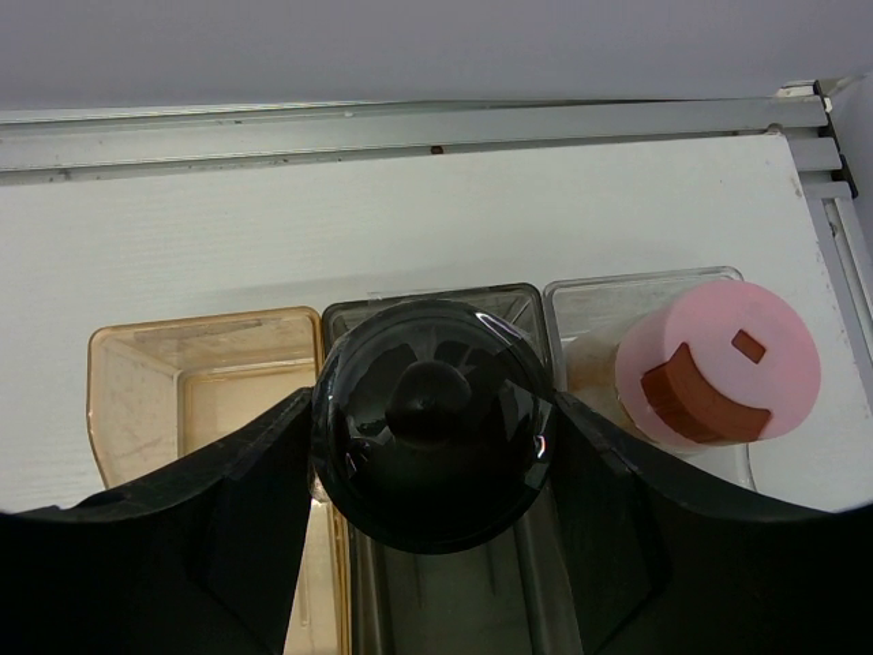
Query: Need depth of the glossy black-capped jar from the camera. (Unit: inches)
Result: about 4.9 inches
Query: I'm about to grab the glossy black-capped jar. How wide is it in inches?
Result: about 2.3 inches
